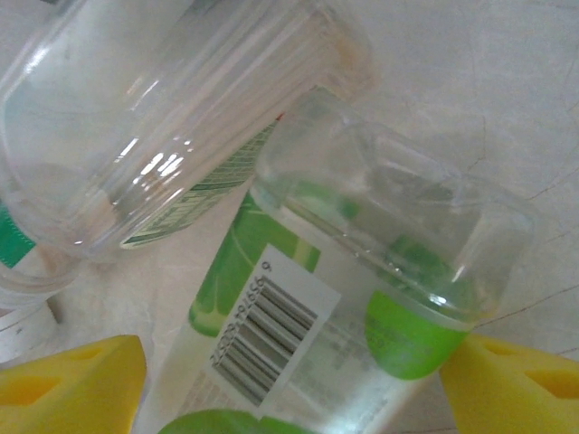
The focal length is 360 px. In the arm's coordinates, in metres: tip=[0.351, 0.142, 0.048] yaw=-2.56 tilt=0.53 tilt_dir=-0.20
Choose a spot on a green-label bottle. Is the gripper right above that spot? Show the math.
Green-label bottle: pixel (298, 325)
Where the gripper would land: (291, 352)
Offset right in the picture ≈ 0.011 m
Offset up in the picture ≈ 0.017 m
Picture right, in the arm's axes = (cos(yaw), sin(yaw)) = (cos(-2.56), sin(-2.56)) = (-0.836, -0.549)
Picture up, in the arm's axes = (-sin(yaw), cos(yaw)) = (0.549, -0.836)
Move = offset right × picture right + offset up × picture up = 0.011 × (-0.836, -0.549) + 0.017 × (0.549, -0.836) = (0.000, -0.020) m
New position = tip + move = (0.351, 0.142) + (0.000, -0.020) = (0.351, 0.122) m
Distance to move = √(0.000² + (-0.020)²) = 0.02000 m
Lined up (within 0.02 m)? 0.02000 ≥ 0.02, so no
